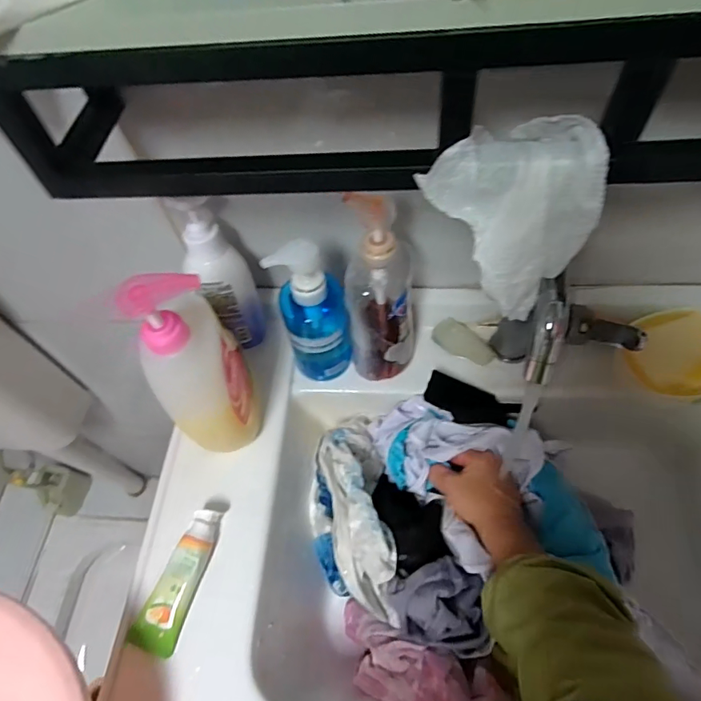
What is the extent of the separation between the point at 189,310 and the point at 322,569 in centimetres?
34.0

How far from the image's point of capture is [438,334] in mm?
585

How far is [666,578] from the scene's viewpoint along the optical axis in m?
0.573

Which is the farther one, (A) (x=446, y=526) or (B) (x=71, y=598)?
(B) (x=71, y=598)

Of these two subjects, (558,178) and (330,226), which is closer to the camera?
(558,178)

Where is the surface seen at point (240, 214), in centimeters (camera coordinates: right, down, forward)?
(-12.2, -15.1, 53.0)

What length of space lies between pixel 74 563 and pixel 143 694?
114.4 cm

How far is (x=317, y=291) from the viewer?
1.569 feet

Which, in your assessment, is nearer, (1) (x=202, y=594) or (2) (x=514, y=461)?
(1) (x=202, y=594)

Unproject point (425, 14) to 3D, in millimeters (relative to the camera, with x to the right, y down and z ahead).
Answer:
(36, -163, 232)

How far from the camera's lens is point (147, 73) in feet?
0.870

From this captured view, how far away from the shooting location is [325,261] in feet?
1.801

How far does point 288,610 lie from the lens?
491 millimetres

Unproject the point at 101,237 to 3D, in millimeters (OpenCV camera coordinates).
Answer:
(-609, -277, 1171)

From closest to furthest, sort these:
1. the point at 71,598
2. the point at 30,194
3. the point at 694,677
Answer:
the point at 694,677, the point at 30,194, the point at 71,598

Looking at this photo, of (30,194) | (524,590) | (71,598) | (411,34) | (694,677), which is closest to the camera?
(411,34)

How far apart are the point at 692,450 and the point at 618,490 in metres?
0.109

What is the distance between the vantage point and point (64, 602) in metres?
1.322

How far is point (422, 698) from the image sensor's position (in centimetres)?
41.2

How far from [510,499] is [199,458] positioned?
33.7 cm

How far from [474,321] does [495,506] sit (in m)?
0.227

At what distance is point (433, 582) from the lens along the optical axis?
44.8cm

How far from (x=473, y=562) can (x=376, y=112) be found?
1.846ft
